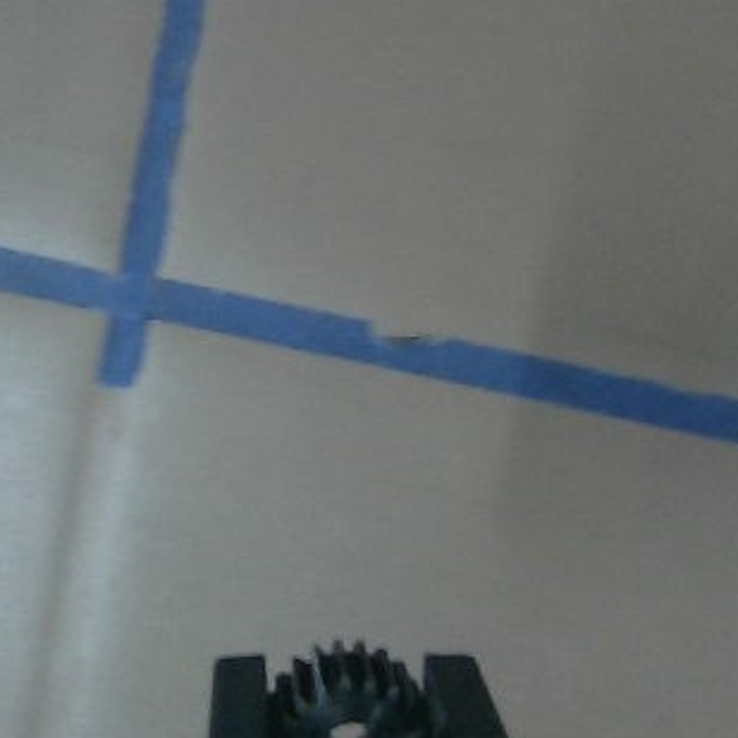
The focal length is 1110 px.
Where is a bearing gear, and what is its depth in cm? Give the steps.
Pixel: (345, 710)
Edge pixels: (273, 732), (428, 732)
Size in pixels = 428 − 273 = 155 px
Physical size ≈ 1.9 cm
Distance from the camera = focal length × physical size ÷ size in pixels = 1110 × 1.9 ÷ 155 = 13.6 cm
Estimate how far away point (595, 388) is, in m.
0.250
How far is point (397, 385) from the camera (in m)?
0.254
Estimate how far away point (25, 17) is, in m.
0.253
